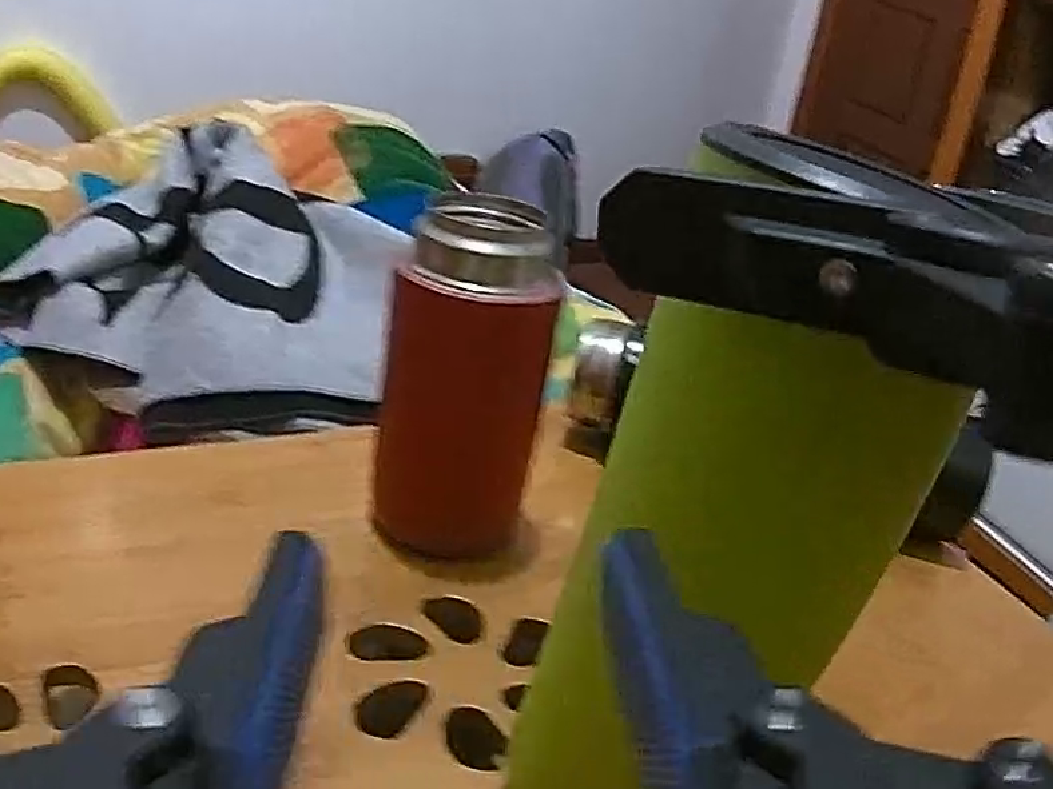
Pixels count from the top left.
Query: Would the open red steel-necked flask take up less of the picture if it were relocated to the tall lime-green cylindrical cup's position?
a) no
b) yes
Result: a) no
Query: After turning this image 90 degrees to the right, is the tall lime-green cylindrical cup in the top or bottom half?
a) top
b) bottom
Result: b) bottom
Query: Under the convention that brightness falls off with distance from the lens in a depth image, which object shows up more dimly, the open red steel-necked flask or the tall lime-green cylindrical cup?
a) the open red steel-necked flask
b) the tall lime-green cylindrical cup
Result: a) the open red steel-necked flask
Query: Looking at this photo, which side of the tall lime-green cylindrical cup holds the open red steel-necked flask, left or right?
a) right
b) left
Result: b) left
